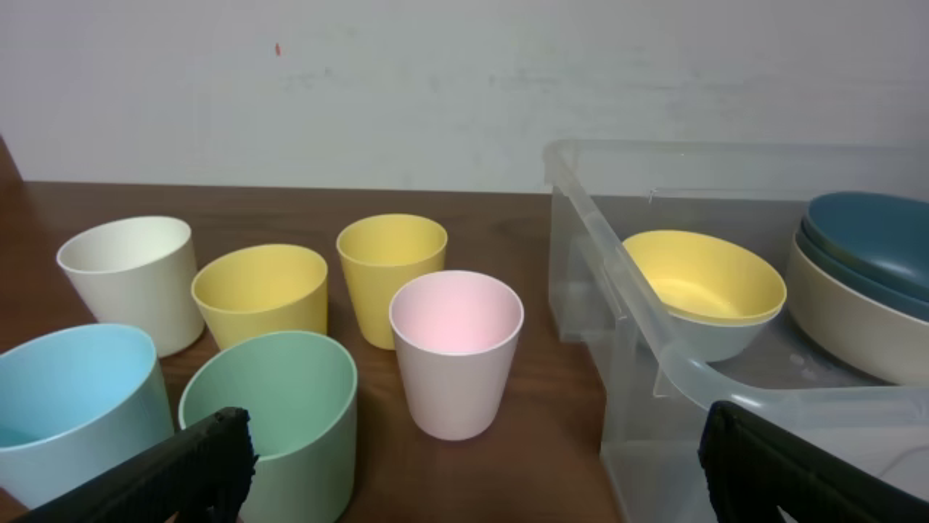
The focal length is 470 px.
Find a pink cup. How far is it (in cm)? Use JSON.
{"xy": [456, 307], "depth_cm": 30.4}
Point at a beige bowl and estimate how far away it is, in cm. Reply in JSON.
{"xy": [873, 336], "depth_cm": 30.5}
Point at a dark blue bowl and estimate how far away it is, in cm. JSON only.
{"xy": [868, 227], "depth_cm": 32.9}
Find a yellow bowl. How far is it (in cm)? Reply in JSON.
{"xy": [717, 285], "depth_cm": 37.7}
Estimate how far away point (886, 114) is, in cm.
54.5
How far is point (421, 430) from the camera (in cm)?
29.4
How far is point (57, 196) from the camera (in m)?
0.557
